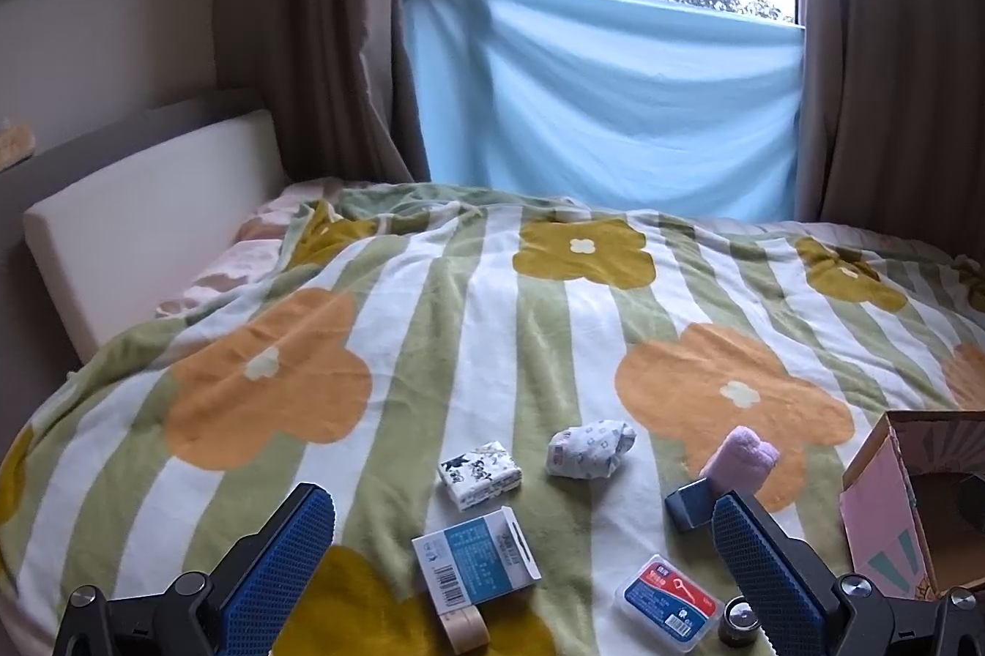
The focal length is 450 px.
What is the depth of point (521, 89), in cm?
103.8
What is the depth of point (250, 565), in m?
0.071
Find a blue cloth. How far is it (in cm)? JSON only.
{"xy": [597, 110], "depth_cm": 105.2}
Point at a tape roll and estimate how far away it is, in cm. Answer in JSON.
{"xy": [464, 630], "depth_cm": 28.2}
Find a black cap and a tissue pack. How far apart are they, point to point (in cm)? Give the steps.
Black cap: at (738, 622), depth ≈ 27.6 cm
Tissue pack: at (480, 474), depth ≈ 37.6 cm
Difference across the image ≈ 22.7 cm
Depth difference = 37.6 - 27.6 = 10.0 cm
Distance = sqrt(difference across the image^2 + depth difference^2) = sqrt(22.7^2 + 10.0^2) = 24.8 cm
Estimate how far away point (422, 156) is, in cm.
108.2
